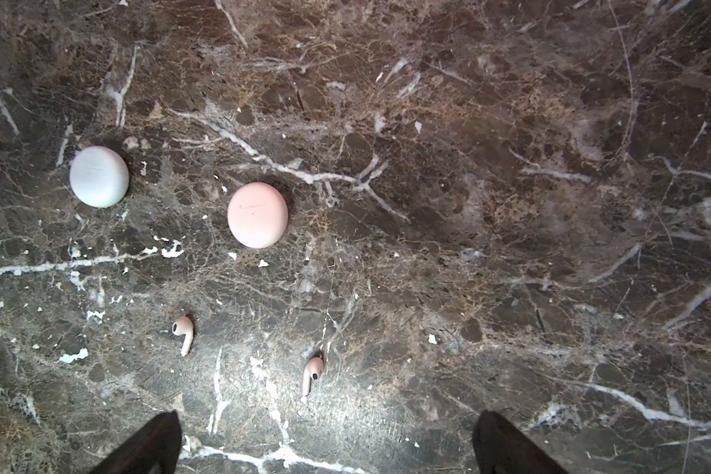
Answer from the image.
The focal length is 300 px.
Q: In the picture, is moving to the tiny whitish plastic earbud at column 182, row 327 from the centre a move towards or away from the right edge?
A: away from
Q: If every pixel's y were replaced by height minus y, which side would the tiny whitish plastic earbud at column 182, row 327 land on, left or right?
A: left
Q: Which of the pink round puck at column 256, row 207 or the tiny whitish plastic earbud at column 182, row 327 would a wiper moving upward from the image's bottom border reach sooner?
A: the tiny whitish plastic earbud
